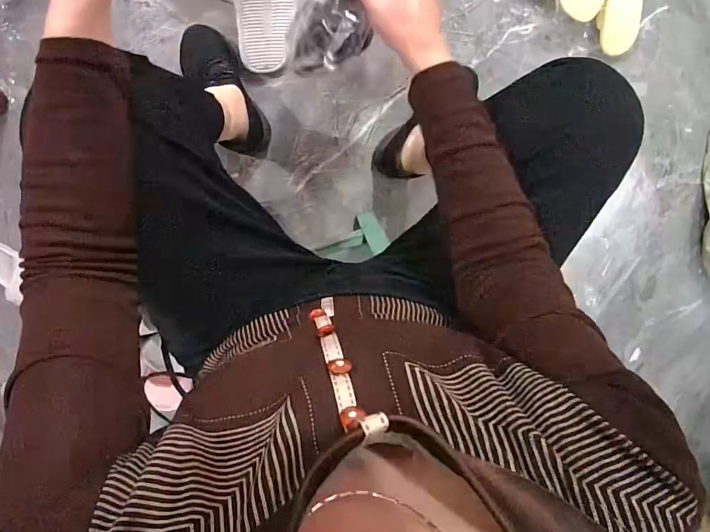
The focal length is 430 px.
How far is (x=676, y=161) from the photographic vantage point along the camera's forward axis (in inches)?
34.73

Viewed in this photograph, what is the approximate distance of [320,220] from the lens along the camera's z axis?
850 millimetres

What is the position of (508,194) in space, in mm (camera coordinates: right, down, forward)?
(136, -62, 360)

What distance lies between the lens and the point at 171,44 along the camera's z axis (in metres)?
0.647

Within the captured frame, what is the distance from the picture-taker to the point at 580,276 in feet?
2.714

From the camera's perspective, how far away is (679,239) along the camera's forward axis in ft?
3.285

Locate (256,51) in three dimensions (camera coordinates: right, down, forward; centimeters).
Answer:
(-15.8, -35.8, 64.0)

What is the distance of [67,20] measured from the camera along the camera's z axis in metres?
0.186

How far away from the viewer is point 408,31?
32.0 cm

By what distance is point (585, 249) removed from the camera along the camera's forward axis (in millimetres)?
805

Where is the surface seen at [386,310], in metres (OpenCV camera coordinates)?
(0.029, 0.042, 0.399)

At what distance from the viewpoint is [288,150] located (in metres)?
0.772
